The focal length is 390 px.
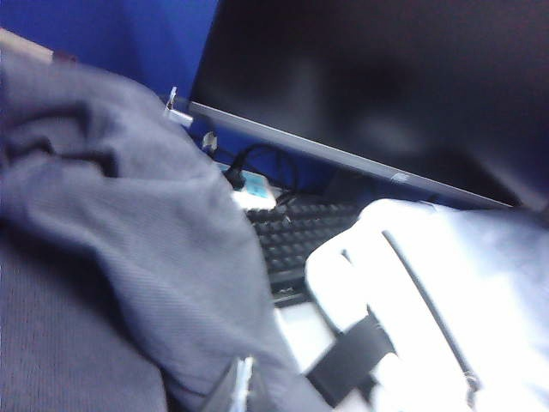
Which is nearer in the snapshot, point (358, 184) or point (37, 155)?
point (37, 155)

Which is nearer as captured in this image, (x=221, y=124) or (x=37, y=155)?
(x=37, y=155)

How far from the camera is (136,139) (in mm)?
263

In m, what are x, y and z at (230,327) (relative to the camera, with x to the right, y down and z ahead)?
(-0.032, 0.075, 0.242)

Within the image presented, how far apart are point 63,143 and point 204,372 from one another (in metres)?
0.166

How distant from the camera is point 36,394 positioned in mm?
176

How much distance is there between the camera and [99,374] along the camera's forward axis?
0.198 metres

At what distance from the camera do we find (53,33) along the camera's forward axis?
0.499m

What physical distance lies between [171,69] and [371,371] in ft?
1.532

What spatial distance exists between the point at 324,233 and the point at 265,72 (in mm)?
215

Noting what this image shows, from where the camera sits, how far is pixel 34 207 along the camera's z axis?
20.1 cm

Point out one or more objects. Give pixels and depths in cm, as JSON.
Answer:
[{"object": "gray clothes", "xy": [129, 231], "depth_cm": 22.7}, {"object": "black keyboard", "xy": [299, 237], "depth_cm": 48.2}]

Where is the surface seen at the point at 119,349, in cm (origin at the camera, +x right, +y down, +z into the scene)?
(-8.7, 7.7, 21.1)

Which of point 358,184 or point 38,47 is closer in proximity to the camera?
point 38,47

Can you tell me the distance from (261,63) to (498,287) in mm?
364

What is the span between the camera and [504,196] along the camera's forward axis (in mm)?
615

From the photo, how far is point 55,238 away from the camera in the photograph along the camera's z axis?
0.656 feet

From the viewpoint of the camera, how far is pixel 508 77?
0.498 meters
